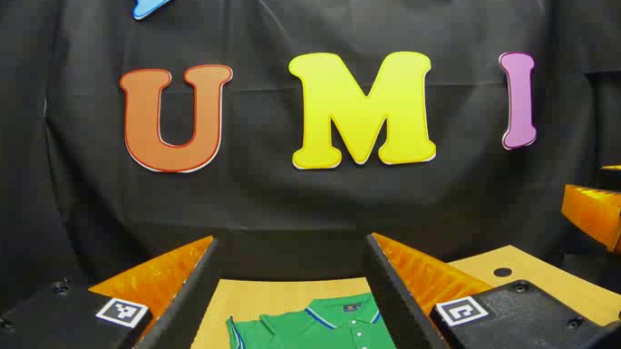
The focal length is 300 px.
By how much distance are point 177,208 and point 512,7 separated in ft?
3.71

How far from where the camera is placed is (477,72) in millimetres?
615

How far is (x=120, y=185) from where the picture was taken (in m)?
0.62

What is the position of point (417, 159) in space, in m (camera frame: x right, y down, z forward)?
(0.251, -0.031, 0.649)

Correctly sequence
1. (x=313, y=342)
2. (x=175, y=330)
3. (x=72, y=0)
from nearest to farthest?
(x=175, y=330) → (x=313, y=342) → (x=72, y=0)

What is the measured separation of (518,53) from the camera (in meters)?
0.59

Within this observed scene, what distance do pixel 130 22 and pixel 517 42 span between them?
110.6 centimetres

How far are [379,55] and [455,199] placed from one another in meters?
0.44

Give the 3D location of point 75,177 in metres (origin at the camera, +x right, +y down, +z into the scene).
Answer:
(-0.622, 0.045, 0.594)

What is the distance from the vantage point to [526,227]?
70.3cm

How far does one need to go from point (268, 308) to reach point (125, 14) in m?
0.92

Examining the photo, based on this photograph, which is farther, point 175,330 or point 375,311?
point 375,311

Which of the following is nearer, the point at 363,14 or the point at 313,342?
the point at 313,342

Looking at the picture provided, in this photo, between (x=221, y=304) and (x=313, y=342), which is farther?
(x=221, y=304)

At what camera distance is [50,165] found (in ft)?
1.80

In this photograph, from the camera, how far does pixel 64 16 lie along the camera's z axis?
0.49 meters

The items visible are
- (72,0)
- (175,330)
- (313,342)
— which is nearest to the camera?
(175,330)

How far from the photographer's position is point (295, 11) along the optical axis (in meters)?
0.59

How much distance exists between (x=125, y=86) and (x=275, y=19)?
430 mm

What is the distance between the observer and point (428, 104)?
2.059 ft

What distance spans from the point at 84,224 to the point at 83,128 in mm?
302

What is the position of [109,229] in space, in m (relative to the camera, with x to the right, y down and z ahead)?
(-0.533, 0.200, 0.640)

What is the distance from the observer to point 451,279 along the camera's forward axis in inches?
4.17
